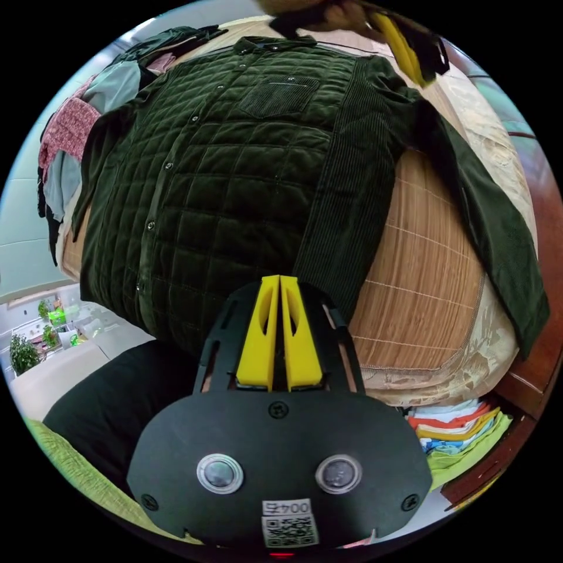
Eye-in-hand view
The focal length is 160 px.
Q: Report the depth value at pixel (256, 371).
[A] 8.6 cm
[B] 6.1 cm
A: B
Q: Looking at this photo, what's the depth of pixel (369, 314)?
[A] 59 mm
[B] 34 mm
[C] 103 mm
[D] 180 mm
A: D
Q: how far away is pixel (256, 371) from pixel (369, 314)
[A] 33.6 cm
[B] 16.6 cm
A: B
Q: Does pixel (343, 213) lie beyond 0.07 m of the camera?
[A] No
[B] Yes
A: B
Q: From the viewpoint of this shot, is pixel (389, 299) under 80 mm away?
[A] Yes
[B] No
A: B
